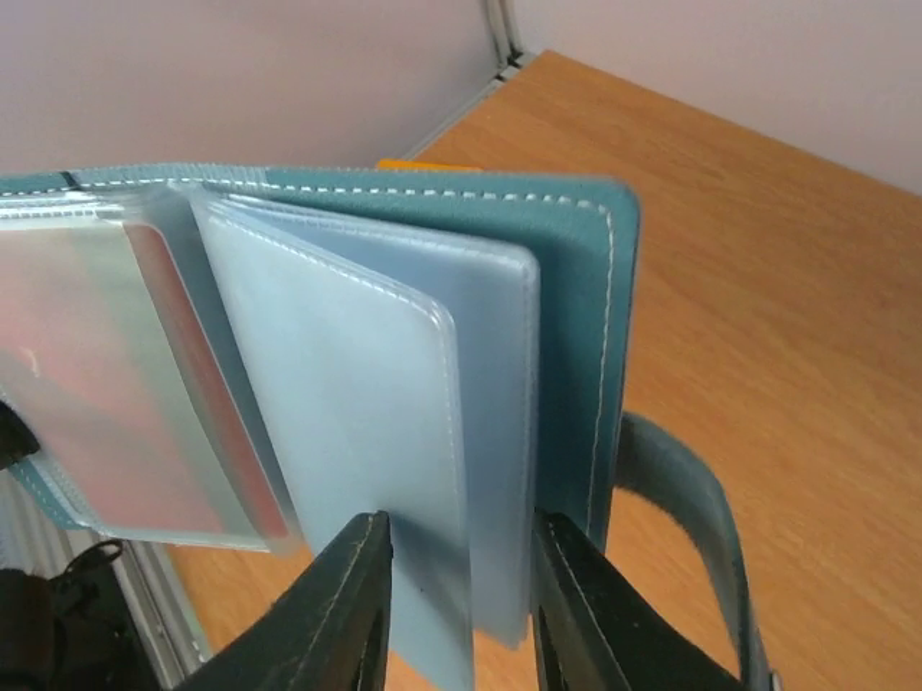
left or right from the gripper to the blue wallet at (264, 356): Left.
the blue wallet at (264, 356) depth estimate: 102 millimetres.
the blue wallet at (264, 356) vertical alignment error from the gripper's centerline, hand camera: Up: 25 millimetres.
